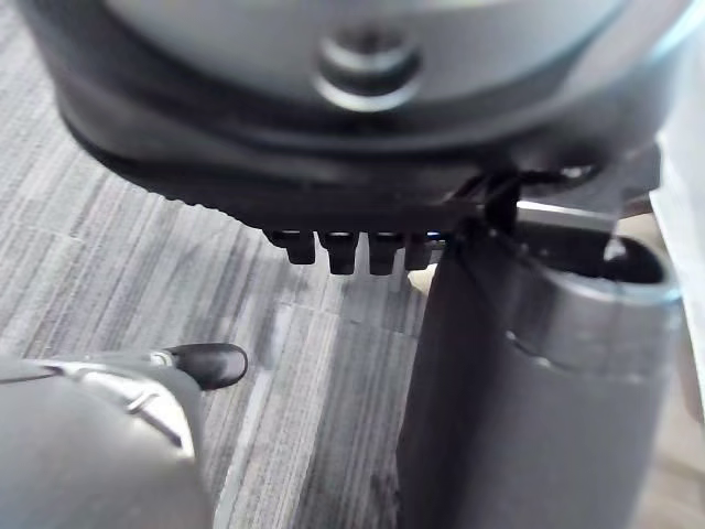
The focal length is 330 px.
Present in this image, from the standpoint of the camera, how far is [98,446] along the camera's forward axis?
0.498 feet

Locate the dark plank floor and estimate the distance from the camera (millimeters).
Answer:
(132, 254), 569 millimeters

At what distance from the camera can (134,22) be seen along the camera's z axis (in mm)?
38

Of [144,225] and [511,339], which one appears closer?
[511,339]

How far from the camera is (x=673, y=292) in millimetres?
43

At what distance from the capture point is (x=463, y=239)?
0.230 feet

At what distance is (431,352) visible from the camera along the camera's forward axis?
0.07m

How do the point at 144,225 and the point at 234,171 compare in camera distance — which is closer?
the point at 234,171

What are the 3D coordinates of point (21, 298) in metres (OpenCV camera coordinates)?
(-0.548, 0.026, 0.515)

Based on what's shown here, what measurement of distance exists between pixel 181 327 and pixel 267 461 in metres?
0.27

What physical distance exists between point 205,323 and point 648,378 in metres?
0.62

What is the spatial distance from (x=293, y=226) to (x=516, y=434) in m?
0.07

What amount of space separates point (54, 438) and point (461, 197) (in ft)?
0.61

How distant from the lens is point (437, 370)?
0.06 metres

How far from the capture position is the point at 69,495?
125 millimetres

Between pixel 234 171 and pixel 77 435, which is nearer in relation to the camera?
pixel 234 171

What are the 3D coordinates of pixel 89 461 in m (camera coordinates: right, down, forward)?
(-0.121, 0.079, 0.143)

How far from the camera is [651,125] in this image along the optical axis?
0.154 feet
